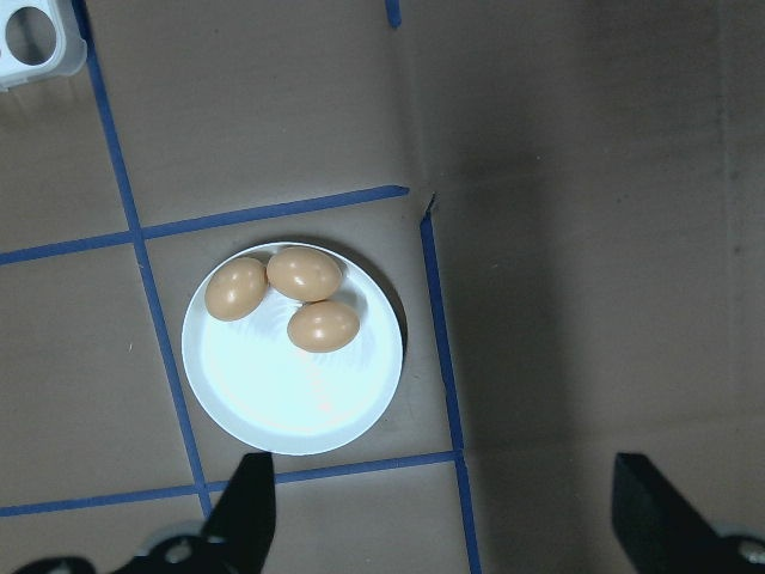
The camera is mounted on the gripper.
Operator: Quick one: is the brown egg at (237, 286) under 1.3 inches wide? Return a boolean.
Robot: False
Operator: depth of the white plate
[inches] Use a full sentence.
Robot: The white plate has a depth from the camera of 18.9 inches.
